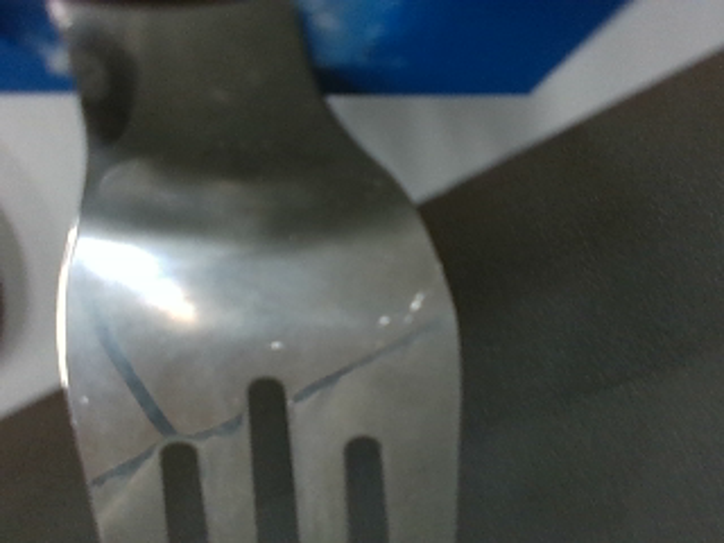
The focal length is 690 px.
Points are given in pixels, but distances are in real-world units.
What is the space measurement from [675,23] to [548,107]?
2.7cm

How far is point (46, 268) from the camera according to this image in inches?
6.16

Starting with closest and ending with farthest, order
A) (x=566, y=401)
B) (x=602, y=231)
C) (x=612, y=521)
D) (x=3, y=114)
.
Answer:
1. (x=3, y=114)
2. (x=612, y=521)
3. (x=566, y=401)
4. (x=602, y=231)

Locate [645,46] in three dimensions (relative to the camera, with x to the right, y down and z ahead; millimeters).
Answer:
(52, -43, 134)

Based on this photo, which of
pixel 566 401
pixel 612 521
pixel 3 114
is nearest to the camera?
pixel 3 114

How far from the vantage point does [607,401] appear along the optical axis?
276mm

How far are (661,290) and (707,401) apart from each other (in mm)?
57

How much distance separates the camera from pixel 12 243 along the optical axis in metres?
0.152

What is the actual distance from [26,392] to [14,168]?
2.77 inches

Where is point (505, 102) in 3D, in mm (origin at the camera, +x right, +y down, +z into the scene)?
(27, -33, 140)

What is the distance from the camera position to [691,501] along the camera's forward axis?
0.235 m

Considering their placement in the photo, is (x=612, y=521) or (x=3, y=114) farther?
(x=612, y=521)

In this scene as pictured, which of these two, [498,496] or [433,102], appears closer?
[433,102]

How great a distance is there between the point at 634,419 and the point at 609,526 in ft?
0.144

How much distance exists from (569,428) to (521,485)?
0.030 meters

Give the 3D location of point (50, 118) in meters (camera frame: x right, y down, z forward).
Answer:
(-0.062, -0.029, 0.134)

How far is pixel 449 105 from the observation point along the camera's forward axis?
0.139 metres

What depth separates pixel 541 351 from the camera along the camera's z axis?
0.995ft

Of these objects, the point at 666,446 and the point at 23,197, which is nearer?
the point at 23,197

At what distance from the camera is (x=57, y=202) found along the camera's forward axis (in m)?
0.146

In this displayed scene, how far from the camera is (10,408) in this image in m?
0.188

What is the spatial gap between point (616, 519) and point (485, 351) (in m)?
0.093

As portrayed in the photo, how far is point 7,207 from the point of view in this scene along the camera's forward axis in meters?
0.146
